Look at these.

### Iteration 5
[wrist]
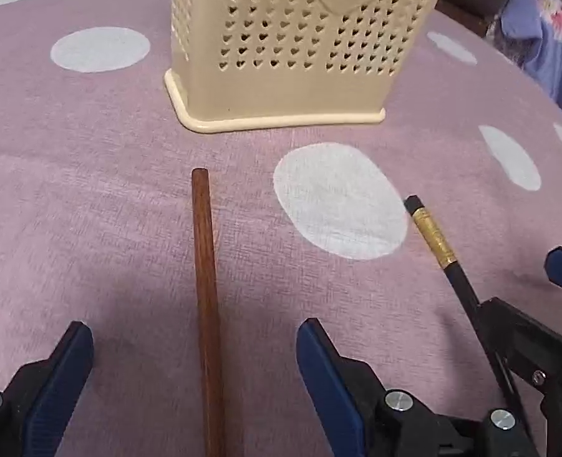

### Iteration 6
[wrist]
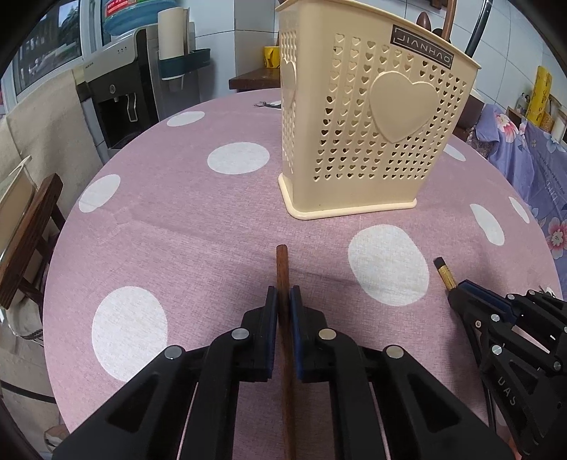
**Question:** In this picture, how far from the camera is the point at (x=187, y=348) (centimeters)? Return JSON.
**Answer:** {"estimate_cm": 10.6}

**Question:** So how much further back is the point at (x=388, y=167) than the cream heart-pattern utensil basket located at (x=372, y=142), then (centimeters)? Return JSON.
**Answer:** {"estimate_cm": 2.0}

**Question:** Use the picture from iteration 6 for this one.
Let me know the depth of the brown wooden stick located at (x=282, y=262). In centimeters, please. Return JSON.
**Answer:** {"estimate_cm": 14.2}

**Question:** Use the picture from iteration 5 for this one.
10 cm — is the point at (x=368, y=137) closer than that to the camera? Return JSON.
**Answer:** {"estimate": false}

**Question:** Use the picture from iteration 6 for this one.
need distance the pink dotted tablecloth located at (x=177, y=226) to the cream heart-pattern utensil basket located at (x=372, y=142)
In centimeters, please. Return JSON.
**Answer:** {"estimate_cm": 15.8}

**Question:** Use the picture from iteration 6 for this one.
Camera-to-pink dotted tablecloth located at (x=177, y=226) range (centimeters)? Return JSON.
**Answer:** {"estimate_cm": 16.1}

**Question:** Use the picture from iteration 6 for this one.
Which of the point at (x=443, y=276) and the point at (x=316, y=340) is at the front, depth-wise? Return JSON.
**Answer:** {"estimate": "point at (x=316, y=340)"}

